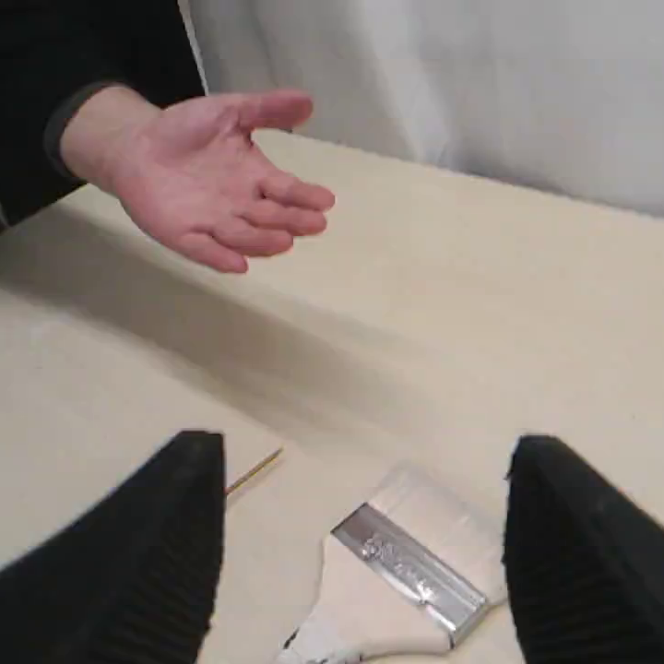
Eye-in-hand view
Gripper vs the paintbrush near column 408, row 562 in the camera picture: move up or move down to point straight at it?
Down.
